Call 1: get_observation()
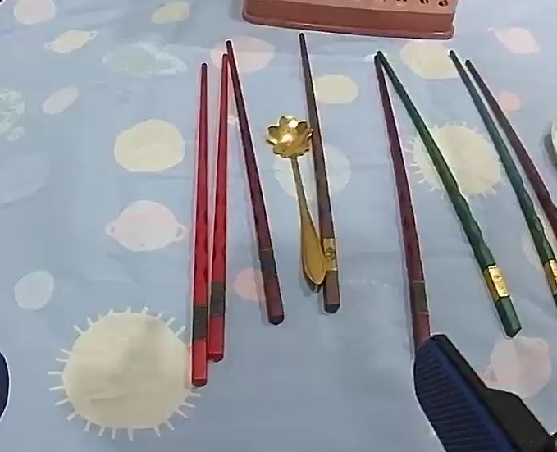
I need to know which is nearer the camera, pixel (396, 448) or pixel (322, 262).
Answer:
pixel (396, 448)
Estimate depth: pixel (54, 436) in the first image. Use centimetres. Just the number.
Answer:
19.7
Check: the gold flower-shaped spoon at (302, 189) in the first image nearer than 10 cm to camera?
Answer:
No.
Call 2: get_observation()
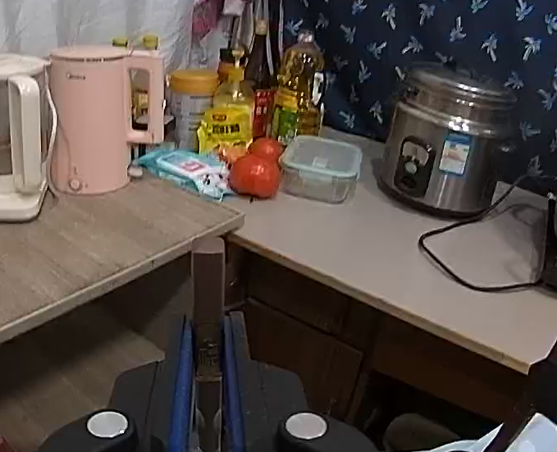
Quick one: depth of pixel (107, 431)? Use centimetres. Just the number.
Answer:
7.2
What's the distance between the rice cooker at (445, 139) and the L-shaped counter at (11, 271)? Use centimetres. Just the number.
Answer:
73.1
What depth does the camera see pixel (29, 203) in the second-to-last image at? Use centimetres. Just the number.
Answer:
28.0
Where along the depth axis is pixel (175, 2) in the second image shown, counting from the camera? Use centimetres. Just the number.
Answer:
102.4
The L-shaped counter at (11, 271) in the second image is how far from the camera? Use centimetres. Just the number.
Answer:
56.7
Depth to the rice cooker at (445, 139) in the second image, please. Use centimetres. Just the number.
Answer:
86.4
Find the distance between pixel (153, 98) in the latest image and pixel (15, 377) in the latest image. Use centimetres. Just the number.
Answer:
57.2
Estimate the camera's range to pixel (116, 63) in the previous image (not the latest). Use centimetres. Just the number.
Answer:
36.1
